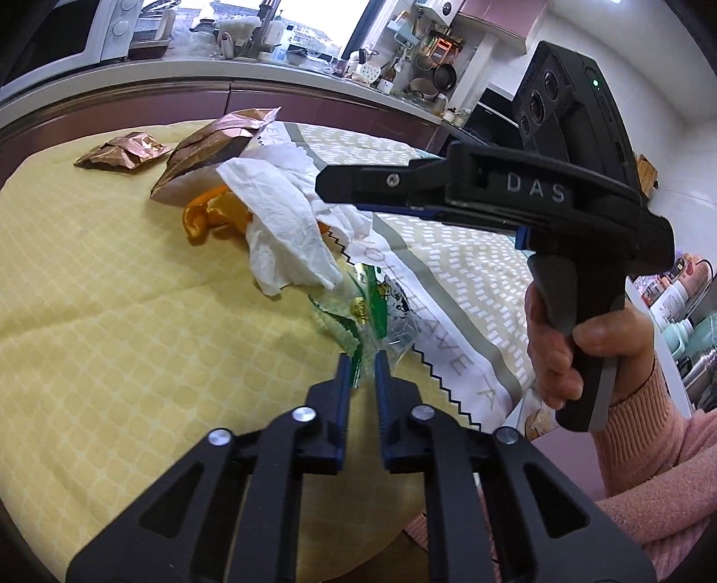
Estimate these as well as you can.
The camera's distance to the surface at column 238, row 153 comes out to 15 centimetres.
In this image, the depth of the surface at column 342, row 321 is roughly 14 centimetres.
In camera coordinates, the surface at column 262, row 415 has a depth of 10 centimetres.
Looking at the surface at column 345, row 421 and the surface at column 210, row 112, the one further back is the surface at column 210, row 112.
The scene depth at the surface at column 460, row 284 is 23 centimetres.
